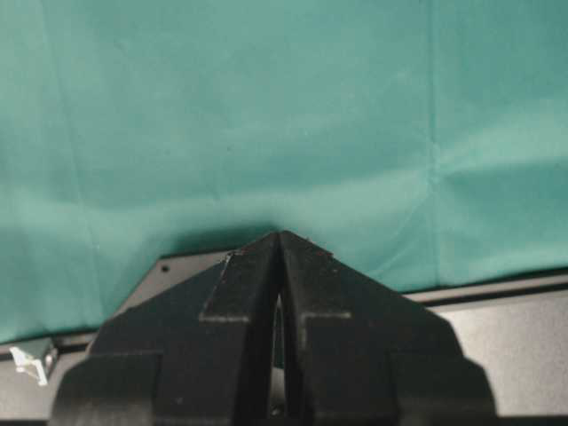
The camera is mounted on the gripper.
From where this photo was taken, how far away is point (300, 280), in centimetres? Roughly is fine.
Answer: It's roughly 12 cm from the lens.
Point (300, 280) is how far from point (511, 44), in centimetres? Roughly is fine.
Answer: Roughly 27 cm in a straight line.
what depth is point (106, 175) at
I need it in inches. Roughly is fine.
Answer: Point (106, 175) sits about 13 in away.
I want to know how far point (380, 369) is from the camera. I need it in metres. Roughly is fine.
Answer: Estimated at 0.08 m.
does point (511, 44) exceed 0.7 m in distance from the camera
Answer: no
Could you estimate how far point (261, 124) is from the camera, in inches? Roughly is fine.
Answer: The camera is 13 in from point (261, 124).
